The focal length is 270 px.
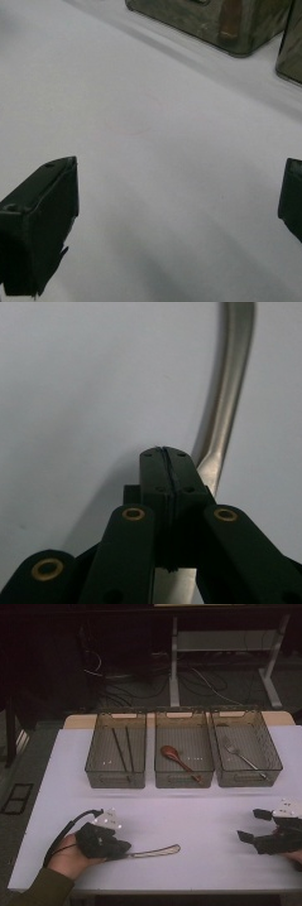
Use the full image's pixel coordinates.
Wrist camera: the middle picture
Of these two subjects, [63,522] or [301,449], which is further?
[301,449]

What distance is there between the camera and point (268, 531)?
0.116 metres

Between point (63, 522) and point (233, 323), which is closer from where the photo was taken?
point (63, 522)

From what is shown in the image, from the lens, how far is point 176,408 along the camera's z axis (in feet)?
0.416

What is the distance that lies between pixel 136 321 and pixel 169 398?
4.6cm

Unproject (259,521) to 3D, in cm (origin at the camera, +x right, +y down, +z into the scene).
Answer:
(4.6, 2.9, 11.7)

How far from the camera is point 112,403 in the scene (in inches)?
4.80

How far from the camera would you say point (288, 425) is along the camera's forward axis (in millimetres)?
134

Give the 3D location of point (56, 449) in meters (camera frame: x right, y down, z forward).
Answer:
(-0.039, -0.001, 0.111)

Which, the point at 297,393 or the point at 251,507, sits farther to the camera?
the point at 297,393

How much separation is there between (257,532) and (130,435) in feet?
0.224

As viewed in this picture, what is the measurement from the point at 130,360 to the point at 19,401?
5.4 centimetres

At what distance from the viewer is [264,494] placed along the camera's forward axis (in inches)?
4.75

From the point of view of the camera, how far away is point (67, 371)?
0.124 metres

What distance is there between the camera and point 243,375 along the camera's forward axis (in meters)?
0.139

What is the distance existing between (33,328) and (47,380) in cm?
2.9

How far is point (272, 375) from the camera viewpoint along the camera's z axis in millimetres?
143
